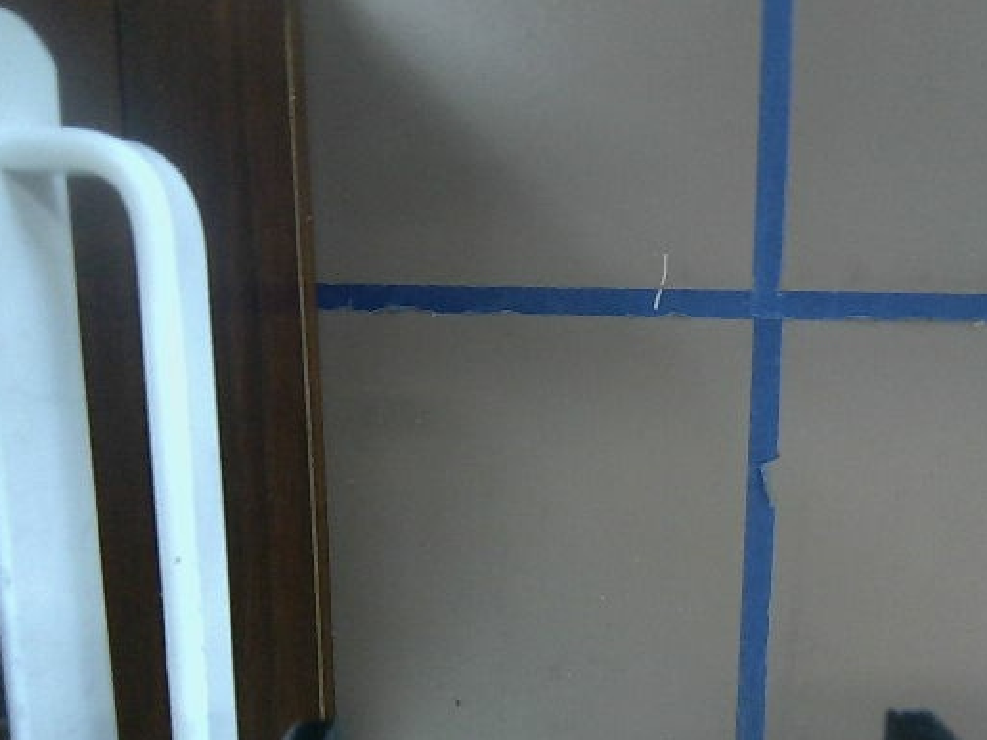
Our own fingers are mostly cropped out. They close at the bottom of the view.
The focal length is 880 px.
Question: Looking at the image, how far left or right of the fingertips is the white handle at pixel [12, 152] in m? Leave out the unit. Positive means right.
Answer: -0.107

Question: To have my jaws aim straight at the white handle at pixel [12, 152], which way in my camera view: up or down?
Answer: up

